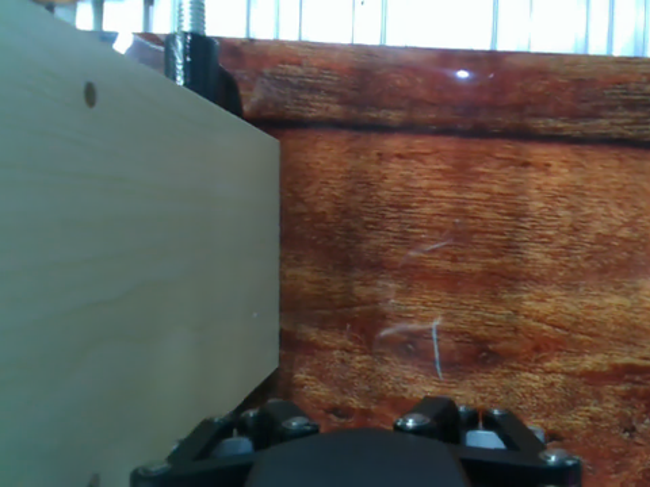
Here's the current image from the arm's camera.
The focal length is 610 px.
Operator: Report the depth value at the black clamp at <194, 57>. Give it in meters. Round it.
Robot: 0.33 m
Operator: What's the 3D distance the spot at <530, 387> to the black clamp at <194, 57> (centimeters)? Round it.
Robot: 31 cm
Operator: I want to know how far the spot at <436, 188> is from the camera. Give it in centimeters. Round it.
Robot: 44 cm
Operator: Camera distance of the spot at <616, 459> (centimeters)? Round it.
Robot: 42 cm
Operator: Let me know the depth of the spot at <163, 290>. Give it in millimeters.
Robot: 263 mm
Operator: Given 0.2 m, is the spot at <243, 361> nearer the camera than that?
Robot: no
